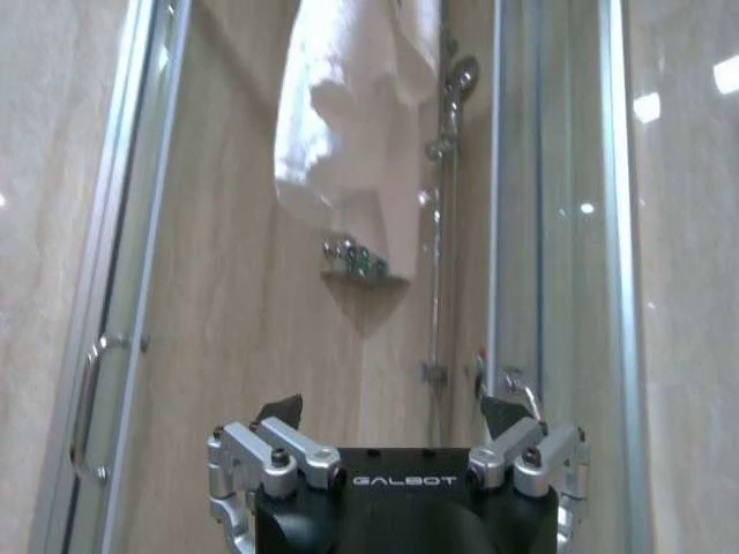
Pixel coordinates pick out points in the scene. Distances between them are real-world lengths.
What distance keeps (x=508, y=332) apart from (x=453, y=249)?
0.612 m

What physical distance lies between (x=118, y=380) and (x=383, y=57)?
1.630 ft

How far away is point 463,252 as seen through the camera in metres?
1.073

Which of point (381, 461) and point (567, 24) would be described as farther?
point (567, 24)

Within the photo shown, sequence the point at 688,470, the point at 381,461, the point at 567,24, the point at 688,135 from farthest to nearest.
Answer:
the point at 567,24
the point at 688,135
the point at 688,470
the point at 381,461

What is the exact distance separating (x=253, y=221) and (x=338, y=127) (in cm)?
76.8

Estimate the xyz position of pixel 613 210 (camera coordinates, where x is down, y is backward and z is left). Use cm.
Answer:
(-11.1, -77.0, -49.3)

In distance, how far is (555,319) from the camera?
84.2 cm

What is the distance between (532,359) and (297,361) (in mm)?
856

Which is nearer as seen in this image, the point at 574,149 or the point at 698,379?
the point at 698,379

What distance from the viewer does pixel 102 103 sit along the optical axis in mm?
930

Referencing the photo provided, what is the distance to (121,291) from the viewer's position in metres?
0.860

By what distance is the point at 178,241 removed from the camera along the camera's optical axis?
0.999m

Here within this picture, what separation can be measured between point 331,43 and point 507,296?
32.4cm

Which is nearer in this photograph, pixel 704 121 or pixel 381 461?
pixel 381 461

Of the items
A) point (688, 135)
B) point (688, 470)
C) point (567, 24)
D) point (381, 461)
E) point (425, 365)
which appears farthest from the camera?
point (425, 365)

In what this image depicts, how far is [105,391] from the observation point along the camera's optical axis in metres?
0.528

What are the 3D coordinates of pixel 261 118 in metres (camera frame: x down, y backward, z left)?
(-0.393, -1.196, 0.359)

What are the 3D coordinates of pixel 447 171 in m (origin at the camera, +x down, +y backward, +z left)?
(-0.253, -1.138, -0.222)

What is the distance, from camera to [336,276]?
132.0 centimetres

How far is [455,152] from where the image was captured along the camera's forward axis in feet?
3.707

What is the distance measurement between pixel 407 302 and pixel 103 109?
0.929 metres

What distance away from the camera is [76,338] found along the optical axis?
2.758 feet
